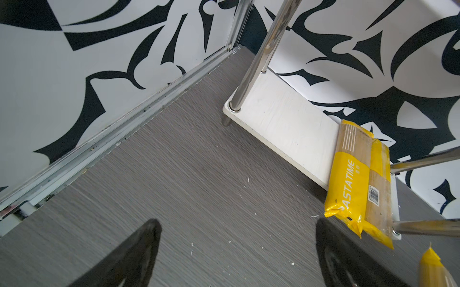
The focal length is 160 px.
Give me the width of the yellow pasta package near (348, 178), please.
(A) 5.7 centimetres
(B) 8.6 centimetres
(B)
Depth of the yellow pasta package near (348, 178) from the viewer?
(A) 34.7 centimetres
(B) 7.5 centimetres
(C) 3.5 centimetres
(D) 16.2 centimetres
(A)
